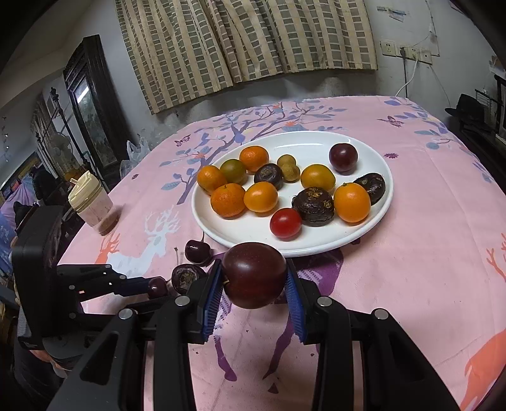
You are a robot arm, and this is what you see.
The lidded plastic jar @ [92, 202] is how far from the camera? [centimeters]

28 cm or so.

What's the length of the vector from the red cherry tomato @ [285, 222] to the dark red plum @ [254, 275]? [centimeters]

Around 9 cm.

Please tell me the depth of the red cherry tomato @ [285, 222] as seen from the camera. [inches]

About 7 in from the camera.

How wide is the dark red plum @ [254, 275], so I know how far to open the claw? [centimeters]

roughly 3 cm

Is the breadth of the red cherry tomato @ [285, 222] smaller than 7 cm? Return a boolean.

True

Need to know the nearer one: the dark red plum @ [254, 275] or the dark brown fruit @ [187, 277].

The closer one is the dark red plum.

